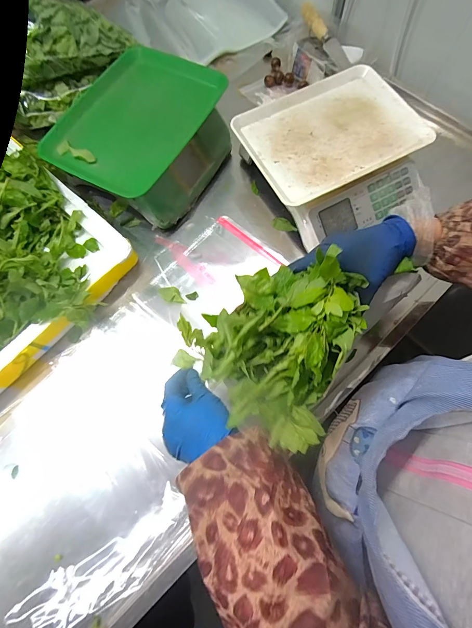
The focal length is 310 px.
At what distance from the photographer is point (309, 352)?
271mm

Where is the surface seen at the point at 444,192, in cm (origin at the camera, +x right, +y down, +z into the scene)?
(41.5, -24.3, 61.0)

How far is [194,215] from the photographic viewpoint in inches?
22.87

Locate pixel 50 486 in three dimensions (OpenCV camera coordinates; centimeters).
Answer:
(-26.5, 24.7, 43.7)

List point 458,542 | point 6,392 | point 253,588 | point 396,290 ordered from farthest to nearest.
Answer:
point 6,392
point 396,290
point 253,588
point 458,542

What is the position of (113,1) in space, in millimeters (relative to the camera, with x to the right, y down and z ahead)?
(-300, -765, 747)

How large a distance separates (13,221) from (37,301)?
0.479ft

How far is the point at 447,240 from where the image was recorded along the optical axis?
0.325 m

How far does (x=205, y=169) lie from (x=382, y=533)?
57.8 cm

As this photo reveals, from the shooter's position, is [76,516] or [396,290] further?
[76,516]

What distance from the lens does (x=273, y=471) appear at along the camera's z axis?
0.279 metres

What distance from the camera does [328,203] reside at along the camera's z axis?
19.37 inches

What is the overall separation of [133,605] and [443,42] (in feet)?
3.312

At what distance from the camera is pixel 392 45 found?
588 millimetres

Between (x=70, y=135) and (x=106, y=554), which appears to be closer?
(x=106, y=554)

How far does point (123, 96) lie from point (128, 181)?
19.1 centimetres

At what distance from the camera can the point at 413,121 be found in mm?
511

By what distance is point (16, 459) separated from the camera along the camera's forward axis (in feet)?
1.474

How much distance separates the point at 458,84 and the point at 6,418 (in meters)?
1.023

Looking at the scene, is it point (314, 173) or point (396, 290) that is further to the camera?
point (314, 173)

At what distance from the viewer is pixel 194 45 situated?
27.19 inches

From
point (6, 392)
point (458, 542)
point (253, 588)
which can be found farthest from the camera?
point (6, 392)

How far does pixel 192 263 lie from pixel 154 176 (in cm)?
15.3
